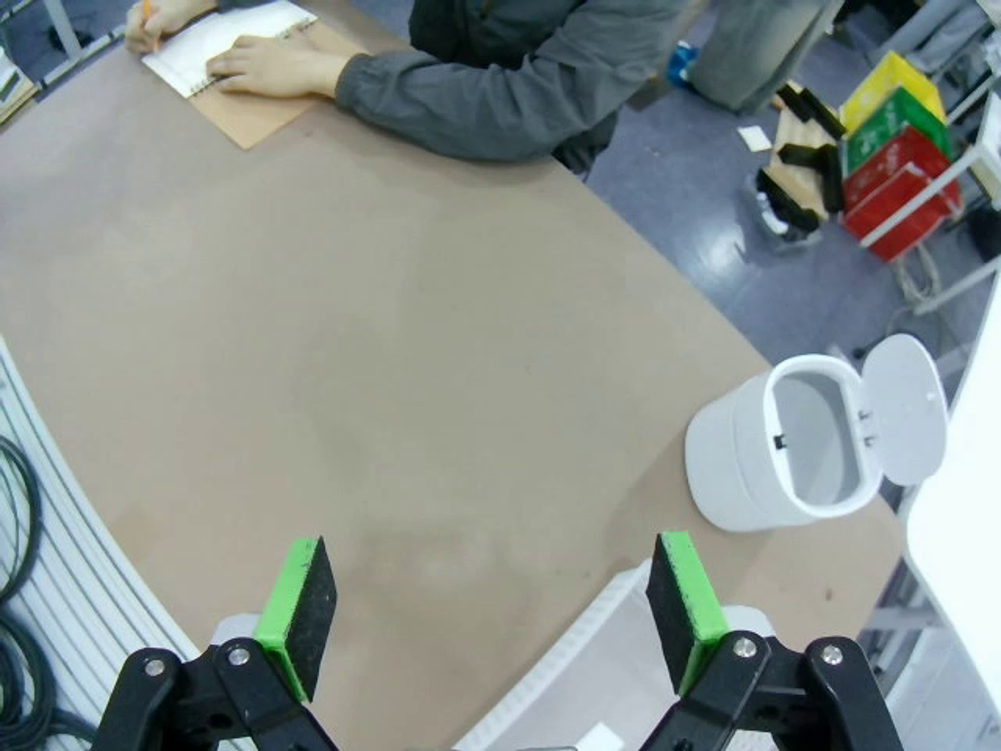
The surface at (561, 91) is 0.092 m above the table.
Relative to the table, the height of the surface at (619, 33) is 0.143 m.
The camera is 0.480 m above the table.
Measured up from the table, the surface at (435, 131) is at 0.039 m.
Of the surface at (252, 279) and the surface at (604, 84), the surface at (604, 84) is higher.
